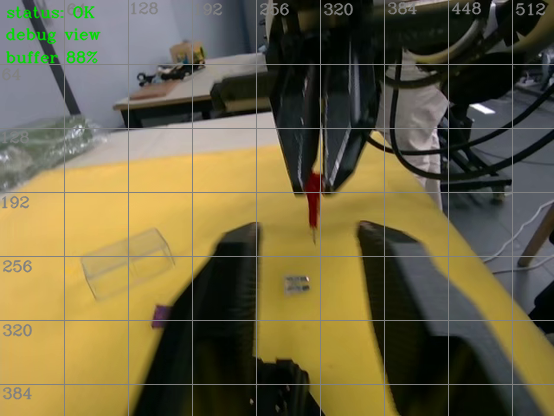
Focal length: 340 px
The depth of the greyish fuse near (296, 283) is 0.241 metres.
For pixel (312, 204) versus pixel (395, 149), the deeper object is pixel (395, 149).
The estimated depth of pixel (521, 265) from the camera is 1.101 metres.
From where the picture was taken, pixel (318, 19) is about 0.136 metres away.
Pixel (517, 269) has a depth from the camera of 1.087 metres.
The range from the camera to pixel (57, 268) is 0.305 metres.
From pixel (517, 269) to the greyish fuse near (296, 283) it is 1.143 metres.
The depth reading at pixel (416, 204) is 0.310 metres.
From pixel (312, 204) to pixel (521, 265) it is 1.275 metres.
